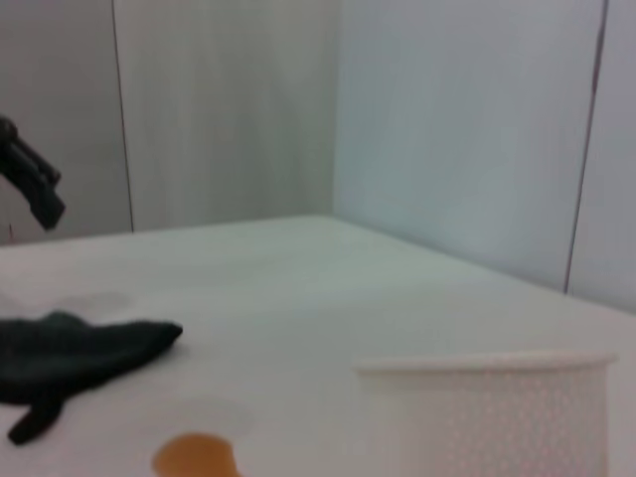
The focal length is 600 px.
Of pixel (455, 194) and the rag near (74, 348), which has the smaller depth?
rag near (74, 348)
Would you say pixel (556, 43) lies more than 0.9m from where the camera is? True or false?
False
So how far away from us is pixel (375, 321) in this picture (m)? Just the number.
0.476
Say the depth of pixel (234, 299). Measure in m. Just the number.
0.518
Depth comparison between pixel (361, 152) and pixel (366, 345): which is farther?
pixel (361, 152)
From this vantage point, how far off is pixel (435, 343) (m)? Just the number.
0.438
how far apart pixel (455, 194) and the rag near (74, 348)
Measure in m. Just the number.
0.402
